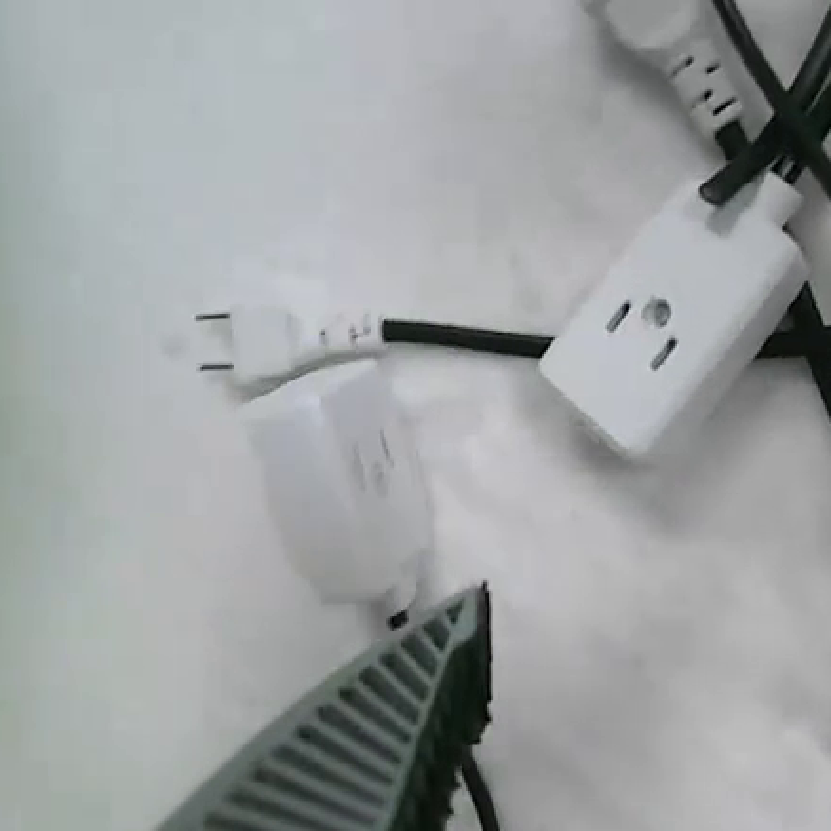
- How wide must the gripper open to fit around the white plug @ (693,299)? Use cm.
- 2.9 centimeters wide.
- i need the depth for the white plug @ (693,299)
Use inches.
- Around 5.8 inches.
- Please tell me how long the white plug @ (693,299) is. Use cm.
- It's about 5.2 centimeters long.
